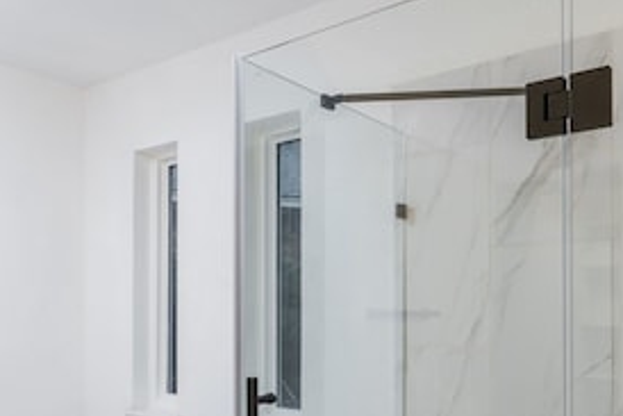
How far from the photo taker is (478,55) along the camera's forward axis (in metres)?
2.10

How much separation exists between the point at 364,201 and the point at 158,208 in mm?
1387

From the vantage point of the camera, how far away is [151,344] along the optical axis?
2.99 m

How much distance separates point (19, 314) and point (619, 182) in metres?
2.31

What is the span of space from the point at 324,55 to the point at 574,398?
1.14 metres

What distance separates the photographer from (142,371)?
2916mm

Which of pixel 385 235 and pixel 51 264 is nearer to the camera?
pixel 385 235

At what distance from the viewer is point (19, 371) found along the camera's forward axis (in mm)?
2723

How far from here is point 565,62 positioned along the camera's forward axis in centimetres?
197

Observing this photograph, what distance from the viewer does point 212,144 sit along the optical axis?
2.80 m

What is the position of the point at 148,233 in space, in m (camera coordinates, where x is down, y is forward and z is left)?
(0.12, 3.08, 0.78)

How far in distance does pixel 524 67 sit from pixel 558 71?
9 centimetres

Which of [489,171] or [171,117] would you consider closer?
[489,171]

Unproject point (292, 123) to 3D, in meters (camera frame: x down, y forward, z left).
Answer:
(-0.23, 1.92, 0.07)

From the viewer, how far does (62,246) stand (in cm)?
303

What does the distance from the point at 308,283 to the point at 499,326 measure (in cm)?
54

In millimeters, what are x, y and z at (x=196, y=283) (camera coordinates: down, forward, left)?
(317, 2739, 489)

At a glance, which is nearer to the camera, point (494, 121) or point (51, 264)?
point (494, 121)

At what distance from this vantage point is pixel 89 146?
3.22m

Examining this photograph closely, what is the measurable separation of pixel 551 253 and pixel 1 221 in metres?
2.17

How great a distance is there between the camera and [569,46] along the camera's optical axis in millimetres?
1962
